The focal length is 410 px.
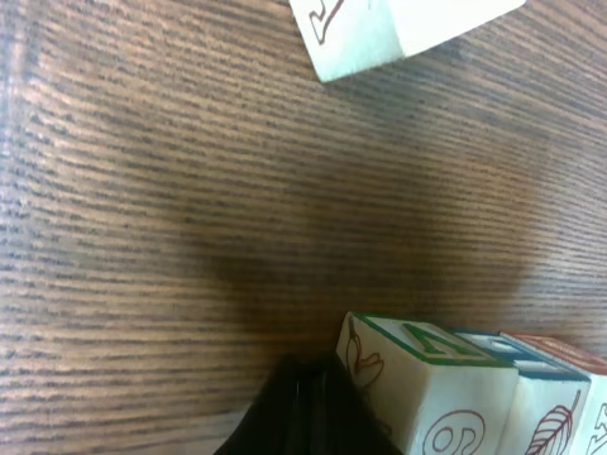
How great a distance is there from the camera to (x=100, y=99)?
0.238ft

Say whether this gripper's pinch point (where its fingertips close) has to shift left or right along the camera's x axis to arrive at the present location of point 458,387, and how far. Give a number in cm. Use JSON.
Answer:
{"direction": "right", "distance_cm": 3.0}

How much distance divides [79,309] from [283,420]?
1.72 inches

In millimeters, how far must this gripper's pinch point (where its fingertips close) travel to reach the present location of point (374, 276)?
29

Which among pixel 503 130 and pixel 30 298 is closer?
pixel 30 298

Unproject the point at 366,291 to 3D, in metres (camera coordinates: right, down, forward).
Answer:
(0.016, 0.016, 0.105)

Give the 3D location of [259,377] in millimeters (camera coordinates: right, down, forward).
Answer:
(-10, 35, 96)

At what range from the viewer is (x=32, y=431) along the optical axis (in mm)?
77

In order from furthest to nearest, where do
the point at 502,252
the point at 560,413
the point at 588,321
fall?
the point at 588,321 > the point at 502,252 > the point at 560,413

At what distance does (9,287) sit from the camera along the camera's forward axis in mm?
72

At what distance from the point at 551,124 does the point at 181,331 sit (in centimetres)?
12.2

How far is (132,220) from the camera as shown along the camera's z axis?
7.8 centimetres

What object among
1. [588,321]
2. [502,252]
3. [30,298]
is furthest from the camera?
[588,321]

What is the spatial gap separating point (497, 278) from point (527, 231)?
1.8 cm

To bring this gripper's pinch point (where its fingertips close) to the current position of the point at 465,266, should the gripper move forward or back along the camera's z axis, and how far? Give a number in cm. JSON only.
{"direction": "forward", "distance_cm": 2.4}

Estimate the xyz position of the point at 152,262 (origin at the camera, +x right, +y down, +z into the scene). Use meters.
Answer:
(-0.030, 0.007, 0.081)

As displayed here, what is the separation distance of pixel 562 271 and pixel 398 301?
0.07 metres

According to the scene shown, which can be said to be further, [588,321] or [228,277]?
[588,321]

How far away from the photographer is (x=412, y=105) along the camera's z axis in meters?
0.10

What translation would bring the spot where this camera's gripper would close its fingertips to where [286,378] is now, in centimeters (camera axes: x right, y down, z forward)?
(-0.4, -0.5, -1.8)

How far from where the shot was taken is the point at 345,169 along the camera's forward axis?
9.6cm

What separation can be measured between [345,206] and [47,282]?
0.06m

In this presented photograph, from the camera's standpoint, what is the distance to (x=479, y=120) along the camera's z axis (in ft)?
0.37

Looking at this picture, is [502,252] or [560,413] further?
[502,252]

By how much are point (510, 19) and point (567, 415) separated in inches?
4.10

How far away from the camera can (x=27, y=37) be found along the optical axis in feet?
0.22

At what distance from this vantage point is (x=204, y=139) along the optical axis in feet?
0.27
